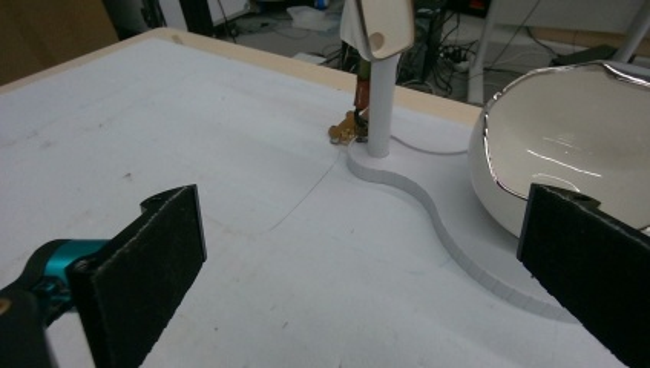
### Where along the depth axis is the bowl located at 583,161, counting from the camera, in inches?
approx. 10.0in

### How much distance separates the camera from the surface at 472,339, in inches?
approx. 8.1in

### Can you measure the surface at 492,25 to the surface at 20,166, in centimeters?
approx. 177.9cm

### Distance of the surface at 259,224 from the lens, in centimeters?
approx. 27.5cm

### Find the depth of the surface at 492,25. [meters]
approx. 1.543m

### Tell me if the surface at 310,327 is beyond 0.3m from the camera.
no

